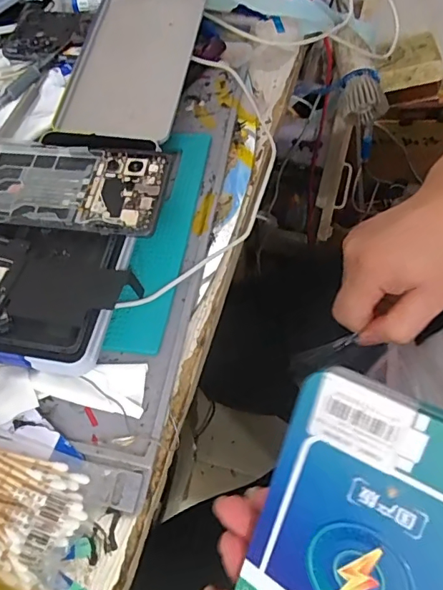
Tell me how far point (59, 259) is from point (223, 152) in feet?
0.53

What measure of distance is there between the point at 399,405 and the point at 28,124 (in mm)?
359

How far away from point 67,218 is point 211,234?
101mm

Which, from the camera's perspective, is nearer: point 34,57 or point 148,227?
point 148,227

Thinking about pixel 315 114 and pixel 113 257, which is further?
pixel 315 114

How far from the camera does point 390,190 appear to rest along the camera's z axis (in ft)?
3.51

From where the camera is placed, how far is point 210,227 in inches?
13.65

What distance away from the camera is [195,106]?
1.380 ft

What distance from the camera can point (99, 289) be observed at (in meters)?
0.30

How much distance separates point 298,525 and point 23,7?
20.61 inches

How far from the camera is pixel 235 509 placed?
0.23m

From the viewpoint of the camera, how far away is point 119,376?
28.7 cm

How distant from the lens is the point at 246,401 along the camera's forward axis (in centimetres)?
66.7

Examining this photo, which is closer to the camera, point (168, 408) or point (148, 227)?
point (168, 408)

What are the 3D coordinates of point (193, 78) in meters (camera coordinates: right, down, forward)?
(-0.027, -0.199, 0.437)

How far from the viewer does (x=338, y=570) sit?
0.20 m

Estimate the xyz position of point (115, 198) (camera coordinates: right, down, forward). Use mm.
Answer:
(-73, -67, 325)

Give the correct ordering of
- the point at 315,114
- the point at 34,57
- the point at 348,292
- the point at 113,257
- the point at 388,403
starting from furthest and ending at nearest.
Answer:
the point at 315,114 → the point at 34,57 → the point at 348,292 → the point at 113,257 → the point at 388,403

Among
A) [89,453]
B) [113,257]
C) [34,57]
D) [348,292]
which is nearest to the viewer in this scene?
[89,453]

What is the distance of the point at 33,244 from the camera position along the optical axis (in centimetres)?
31.8

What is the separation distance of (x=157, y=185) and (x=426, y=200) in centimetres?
18.6

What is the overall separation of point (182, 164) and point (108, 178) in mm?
71

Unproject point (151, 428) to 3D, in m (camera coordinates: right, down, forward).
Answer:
(-0.041, 0.077, 0.274)
